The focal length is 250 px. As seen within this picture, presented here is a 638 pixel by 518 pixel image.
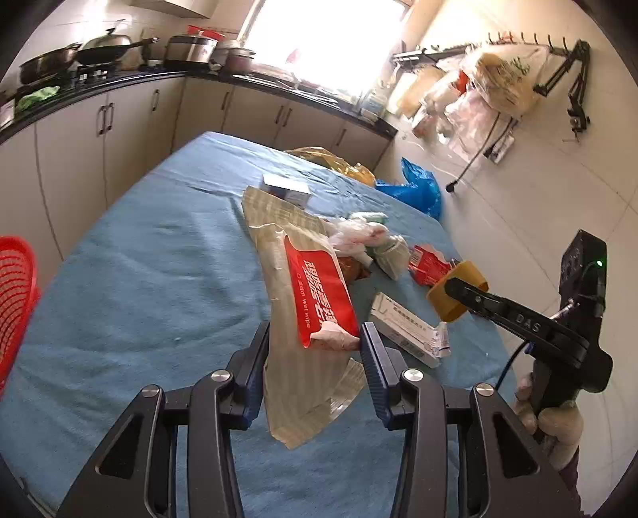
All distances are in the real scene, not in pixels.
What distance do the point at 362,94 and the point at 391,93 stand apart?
0.781ft

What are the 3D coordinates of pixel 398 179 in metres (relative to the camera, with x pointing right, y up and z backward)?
(0.446, 0.473, -1.250)

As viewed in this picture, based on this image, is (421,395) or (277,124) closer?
(421,395)

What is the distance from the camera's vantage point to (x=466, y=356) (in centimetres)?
30.8

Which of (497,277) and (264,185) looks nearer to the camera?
(264,185)

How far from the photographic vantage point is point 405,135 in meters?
1.26

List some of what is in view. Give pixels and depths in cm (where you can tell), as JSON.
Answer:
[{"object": "red mesh basket", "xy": [16, 303]}, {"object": "white flat box", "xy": [407, 331], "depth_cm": 27.1}, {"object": "red label", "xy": [312, 303], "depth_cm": 10.9}]

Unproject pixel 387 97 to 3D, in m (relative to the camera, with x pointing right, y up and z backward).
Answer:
(0.539, 1.295, -1.519)

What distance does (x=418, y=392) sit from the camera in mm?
68

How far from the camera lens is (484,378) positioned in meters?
0.28

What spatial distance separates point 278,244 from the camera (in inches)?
4.67

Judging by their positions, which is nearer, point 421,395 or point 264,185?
point 421,395

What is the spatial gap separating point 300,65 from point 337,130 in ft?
2.19

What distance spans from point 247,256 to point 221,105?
147.7cm

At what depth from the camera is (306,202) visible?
38.0cm

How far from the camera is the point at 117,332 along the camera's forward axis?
0.15 meters

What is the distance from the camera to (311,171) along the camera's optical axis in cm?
53.1

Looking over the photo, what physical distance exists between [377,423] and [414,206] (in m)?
0.83
